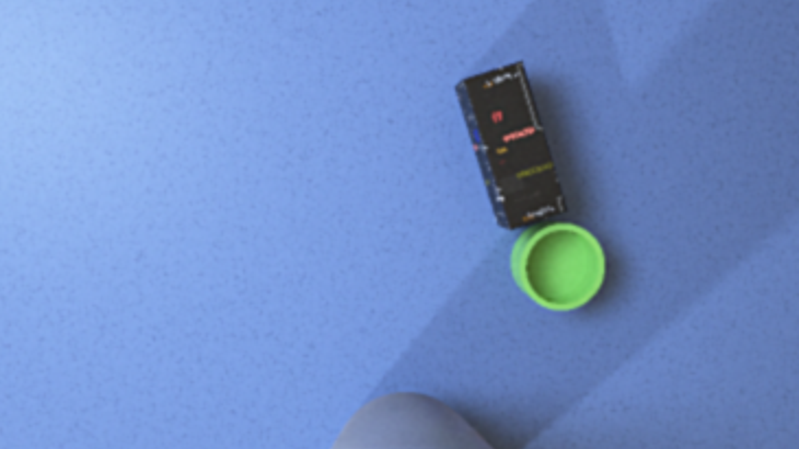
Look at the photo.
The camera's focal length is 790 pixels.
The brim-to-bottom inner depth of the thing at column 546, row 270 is 17 millimeters.
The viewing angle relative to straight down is 5°.
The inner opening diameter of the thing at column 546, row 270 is 33 millimeters.
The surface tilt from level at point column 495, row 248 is 0°.
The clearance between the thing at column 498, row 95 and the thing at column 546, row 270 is 5 millimeters.
